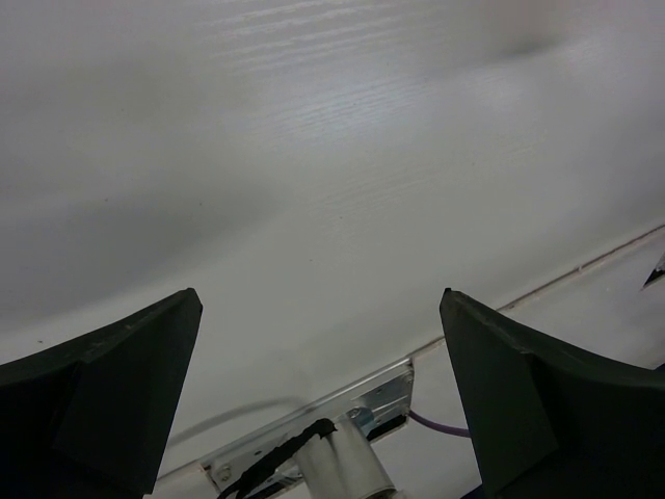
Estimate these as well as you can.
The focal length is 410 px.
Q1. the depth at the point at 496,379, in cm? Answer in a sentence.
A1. In camera coordinates, the point at 496,379 has a depth of 10.1 centimeters.

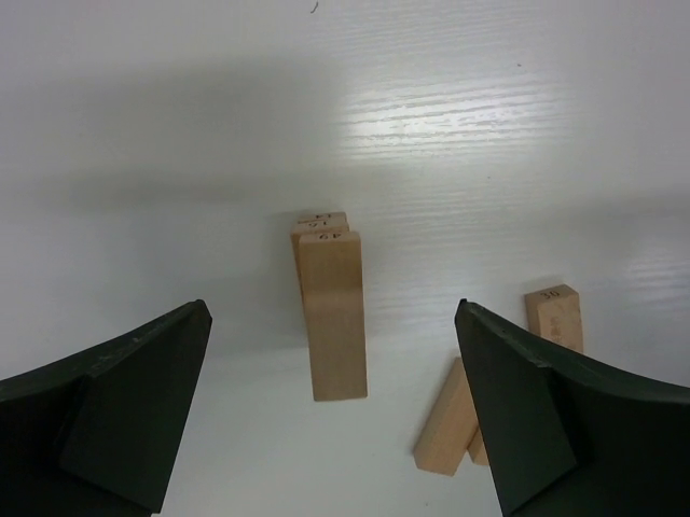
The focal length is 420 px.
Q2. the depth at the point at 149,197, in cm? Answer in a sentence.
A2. In camera coordinates, the point at 149,197 has a depth of 21.3 centimeters.

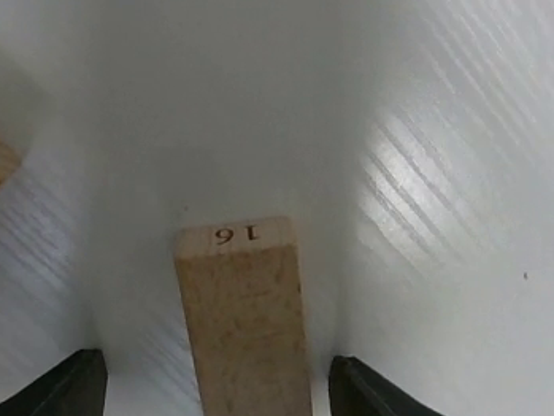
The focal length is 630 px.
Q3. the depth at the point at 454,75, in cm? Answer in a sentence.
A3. In camera coordinates, the point at 454,75 has a depth of 12.7 centimeters.

